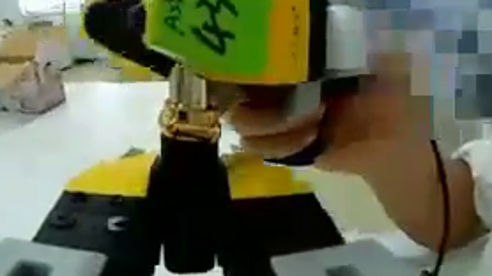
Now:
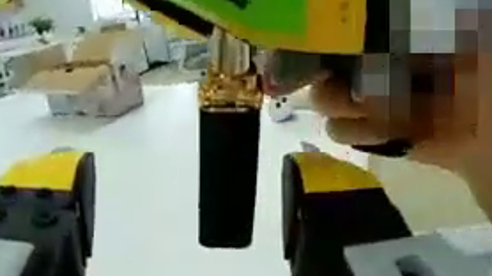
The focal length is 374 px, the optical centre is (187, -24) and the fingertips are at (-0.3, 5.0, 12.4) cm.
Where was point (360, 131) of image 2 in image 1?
[275, 145]
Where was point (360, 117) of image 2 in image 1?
[277, 133]
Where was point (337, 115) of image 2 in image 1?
[257, 133]
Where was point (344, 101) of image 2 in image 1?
[270, 121]
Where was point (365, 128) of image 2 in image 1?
[280, 141]
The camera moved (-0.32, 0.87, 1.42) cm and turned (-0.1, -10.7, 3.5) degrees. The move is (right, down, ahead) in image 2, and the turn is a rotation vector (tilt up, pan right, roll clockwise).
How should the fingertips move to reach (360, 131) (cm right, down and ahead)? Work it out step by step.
In image 1: (275, 145)
Lens distortion: too large to triangulate
Estimated depth ~ 15.7 cm
Right of the camera ~ 8.4 cm
Down from the camera ~ 7.6 cm
Offset = (right, down, depth) - fingertips = (8.4, 7.6, 15.7) - (-0.3, 5.0, 12.4) = (8.7, 2.6, 3.3) cm
Between the fingers? no
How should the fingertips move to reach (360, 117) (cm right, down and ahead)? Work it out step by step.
In image 1: (277, 133)
Lens distortion: too large to triangulate
Estimated depth ~ 15.8 cm
Right of the camera ~ 8.4 cm
Down from the camera ~ 6.8 cm
Offset = (right, down, depth) - fingertips = (8.4, 6.8, 15.8) - (-0.3, 5.0, 12.4) = (8.7, 1.8, 3.4) cm
Between the fingers? no
